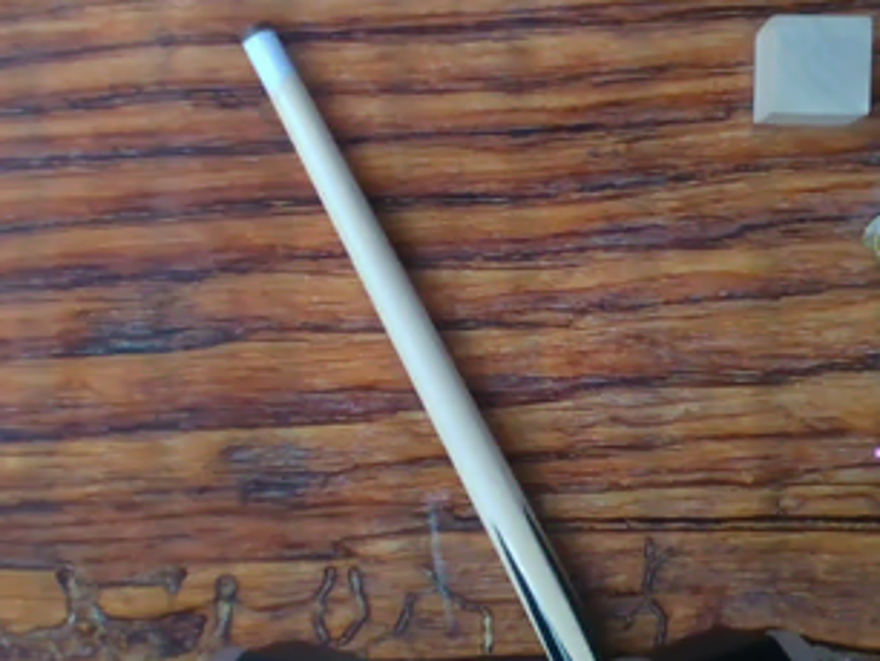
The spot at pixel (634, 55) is 0 cm above the table.
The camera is 42 cm above the table.
